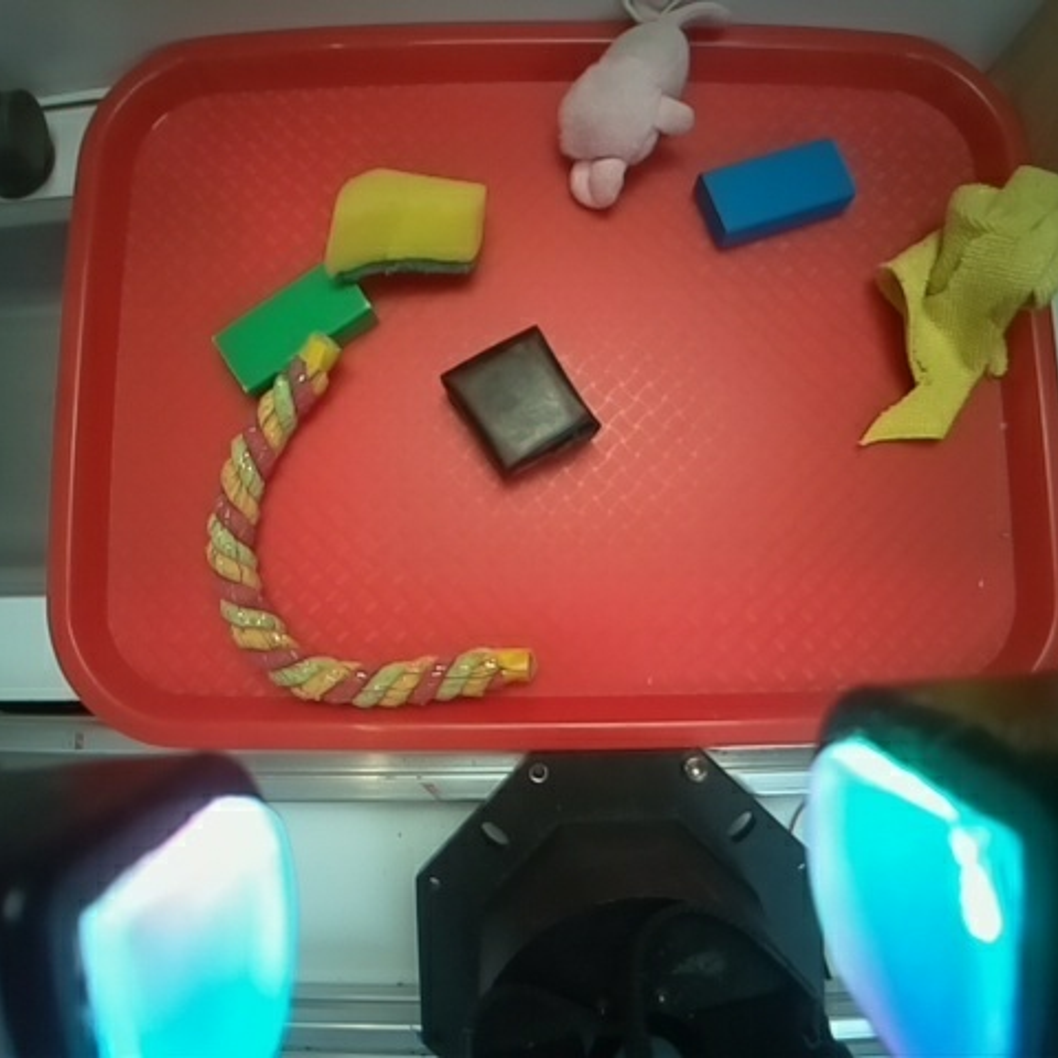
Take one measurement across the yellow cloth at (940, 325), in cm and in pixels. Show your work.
Physical size ≈ 13.1 cm
Edges: (866, 445), (1039, 168)
Size in pixels = √((1039 − 866)² + (445 − 168)²) = 327 px
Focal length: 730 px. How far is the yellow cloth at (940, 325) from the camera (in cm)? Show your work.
Distance = focal length × physical size ÷ size in pixels = 730 × 13.1 ÷ 327 = 29.2 cm
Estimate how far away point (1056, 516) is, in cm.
29.7
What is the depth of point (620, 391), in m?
0.316
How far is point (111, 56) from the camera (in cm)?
31.6
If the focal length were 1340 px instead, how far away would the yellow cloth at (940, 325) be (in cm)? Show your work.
Distance = focal length × physical size ÷ size in pixels = 1340 × 13.1 ÷ 327 = 53.7 cm
